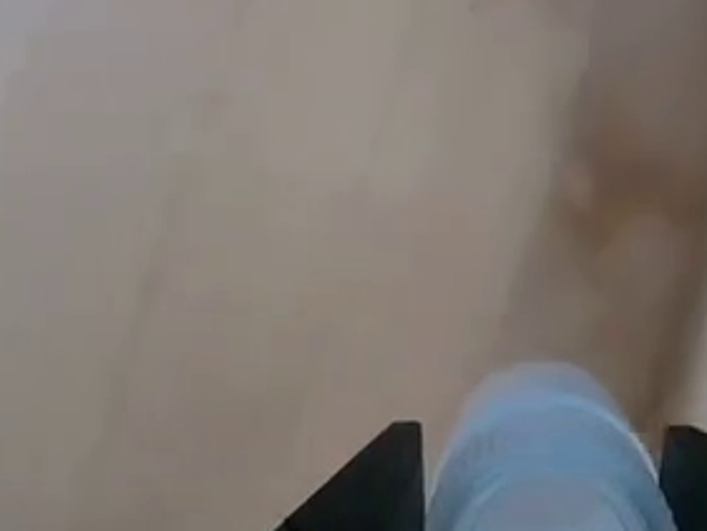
Question: How far back from the lens is the spot at pixel x=106, y=290 (m)? Tell me briefly.
Answer: 0.226 metres or so.

Question: How long would a straight line from the spot at pixel x=152, y=197 to the spot at pixel x=320, y=449 be (m)? Tell me briefly.
Answer: It's about 0.081 metres.

Question: How far does the spot at pixel x=320, y=449 lie from the point of view of this shot (m)? Tell me briefly.
Answer: I'd say 0.227 metres.

Question: What's the distance between the spot at pixel x=74, y=459 and the spot at pixel x=106, y=290 (m)? Tell me briefly.
Answer: It's about 0.046 metres.

Question: In three-dimensional space, how far apart are the spot at pixel x=637, y=351 and the spot at pixel x=423, y=383 (m)? Tell me briefly.
Answer: My estimate is 0.063 metres.

Question: How far off is the spot at pixel x=423, y=383 from whoever took this picture (m)? Tell me briefly.
Answer: Roughly 0.227 metres.

Question: Depth to the spot at pixel x=620, y=293, please. Use m. Tell me briefly.
Answer: I'd estimate 0.228 metres.

